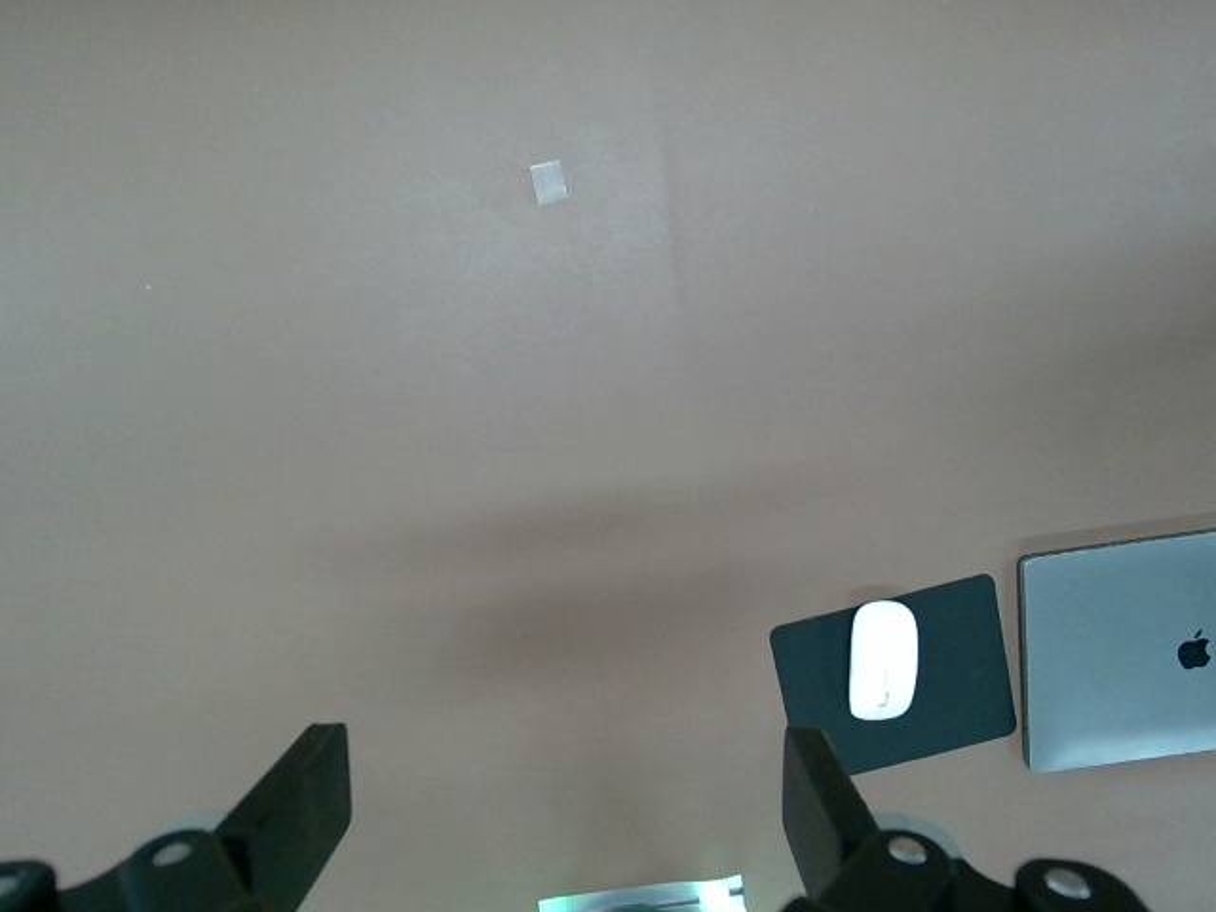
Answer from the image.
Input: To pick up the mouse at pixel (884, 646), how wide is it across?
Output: 6.0 centimeters
